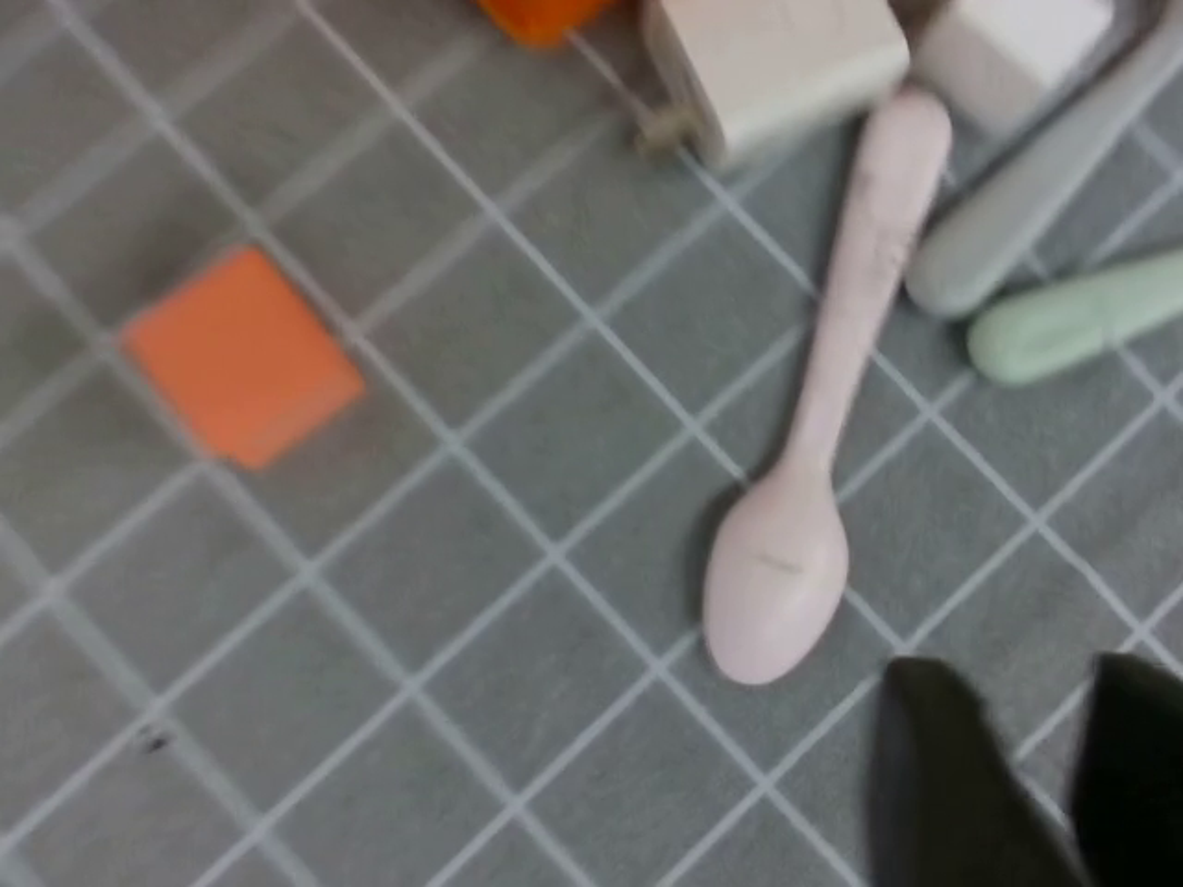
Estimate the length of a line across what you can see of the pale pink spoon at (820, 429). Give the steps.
True size ≈ 16.3 cm
Opposite edges: (744, 683), (922, 92)
Size in the image = √((922 − 744)² + (683 − 92)²) = 617 px
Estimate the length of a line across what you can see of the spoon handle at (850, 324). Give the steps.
True size ≈ 10.3 cm
Opposite edges: (809, 459), (921, 91)
Size in the image = √((921 − 809)² + (459 − 91)²) = 385 px
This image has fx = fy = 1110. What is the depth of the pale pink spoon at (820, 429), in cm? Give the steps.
Depth = focal length × true size / size in the image = 1110 × 16.3 / 617 = 29.3 cm
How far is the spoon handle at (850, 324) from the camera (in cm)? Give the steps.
Depth = focal length × true size / size in the image = 1110 × 10.3 / 385 = 29.7 cm
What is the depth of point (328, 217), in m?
0.305
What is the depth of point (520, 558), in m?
0.290
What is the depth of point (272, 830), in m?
0.281
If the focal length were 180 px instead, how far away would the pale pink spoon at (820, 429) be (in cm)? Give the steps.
Depth = focal length × true size / size in the image = 180 × 16.3 / 617 = 4.8 cm
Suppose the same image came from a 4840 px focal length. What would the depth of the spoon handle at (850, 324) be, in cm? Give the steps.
Depth = focal length × true size / size in the image = 4840 × 10.3 / 385 = 129.5 cm
